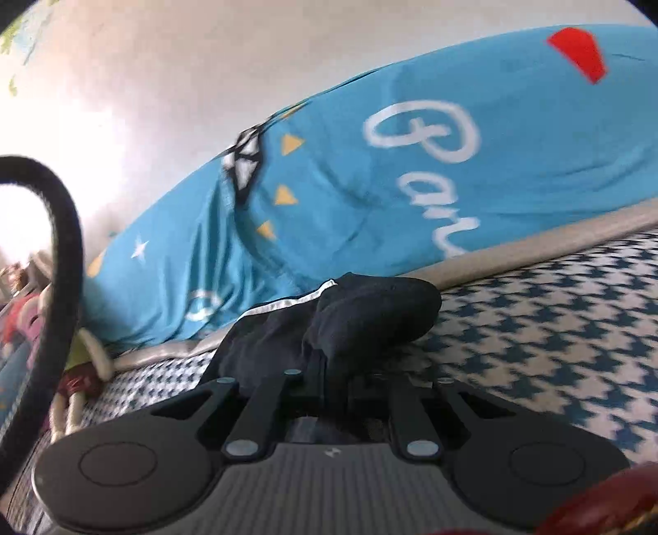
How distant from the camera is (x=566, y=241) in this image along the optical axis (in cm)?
18.4

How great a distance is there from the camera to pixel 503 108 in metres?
0.176

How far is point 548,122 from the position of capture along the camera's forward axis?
16.6 cm

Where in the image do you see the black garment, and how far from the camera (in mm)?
(370, 313), 129 mm

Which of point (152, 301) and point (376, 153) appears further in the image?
point (152, 301)

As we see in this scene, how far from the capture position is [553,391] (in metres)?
0.123

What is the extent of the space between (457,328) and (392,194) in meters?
0.110

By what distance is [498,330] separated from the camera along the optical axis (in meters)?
0.173

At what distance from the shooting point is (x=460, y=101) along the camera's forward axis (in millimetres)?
186

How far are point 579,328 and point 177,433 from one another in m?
0.201

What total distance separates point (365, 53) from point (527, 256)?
0.231 metres

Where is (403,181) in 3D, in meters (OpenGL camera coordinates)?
(0.054, 0.076, -0.220)

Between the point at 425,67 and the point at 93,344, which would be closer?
the point at 425,67

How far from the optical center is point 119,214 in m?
0.406

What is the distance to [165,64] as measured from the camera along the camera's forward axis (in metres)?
0.259

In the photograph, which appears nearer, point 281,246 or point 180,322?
point 281,246

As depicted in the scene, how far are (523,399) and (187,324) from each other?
352mm

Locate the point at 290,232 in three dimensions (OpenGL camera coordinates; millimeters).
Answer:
(-36, 44, -265)

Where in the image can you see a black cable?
(62,247)
